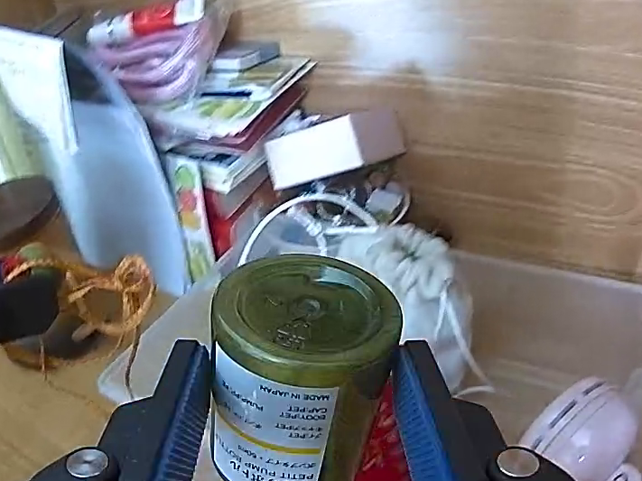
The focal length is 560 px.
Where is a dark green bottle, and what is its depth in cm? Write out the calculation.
Location: (307, 331)
Endpoints: (214, 397), (379, 398)
Apparent span = √((379 - 214)² + (398 - 397)²) = 165 px
Physical span ≈ 3.4 cm
Distance from the camera = focal length · physical span / apparent span = 560 · 3.4 / 165 = 11.5 cm
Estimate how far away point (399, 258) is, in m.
0.261
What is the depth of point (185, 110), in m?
0.360
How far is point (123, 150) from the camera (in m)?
0.370
